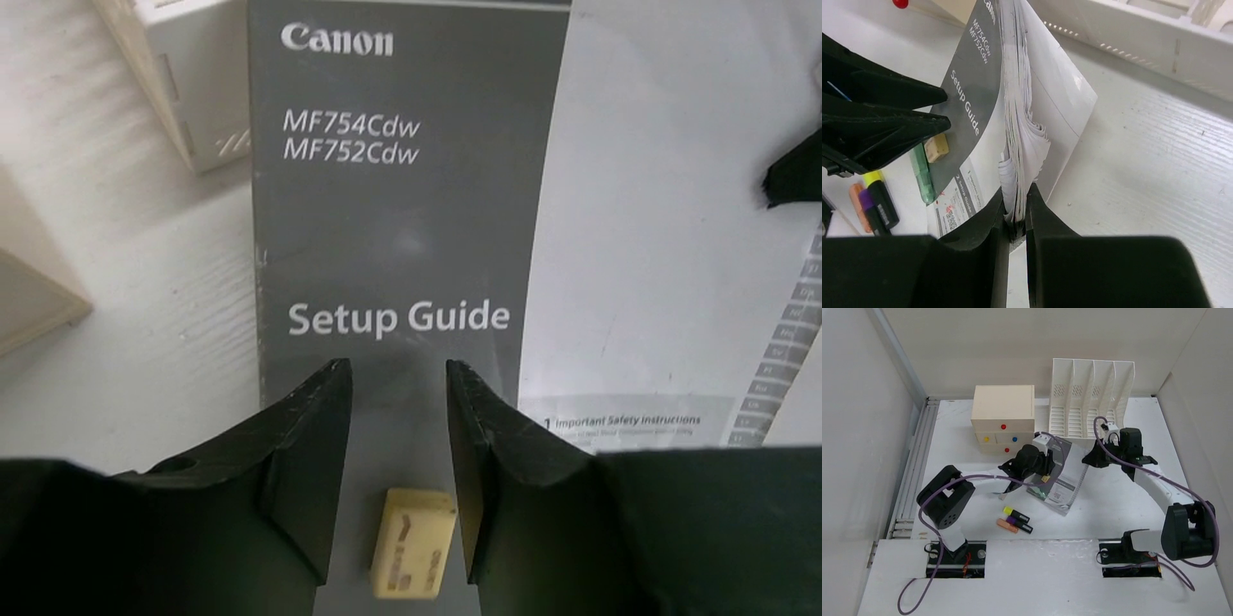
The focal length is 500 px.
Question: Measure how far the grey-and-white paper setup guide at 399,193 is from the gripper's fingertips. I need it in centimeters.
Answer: 5.2 cm

